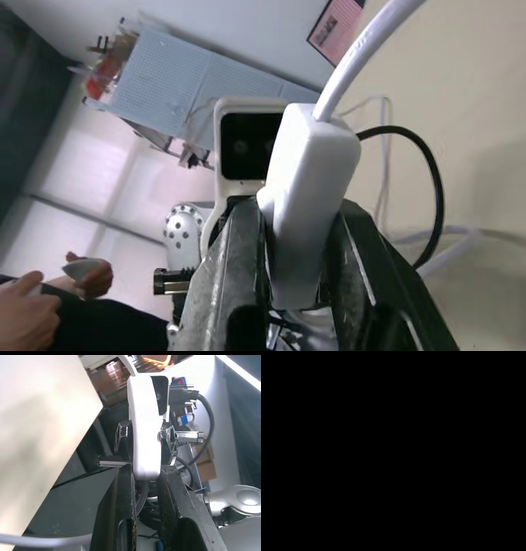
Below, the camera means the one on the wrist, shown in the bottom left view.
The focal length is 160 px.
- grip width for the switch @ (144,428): 1.6 centimetres.
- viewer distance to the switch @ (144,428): 8.4 centimetres.
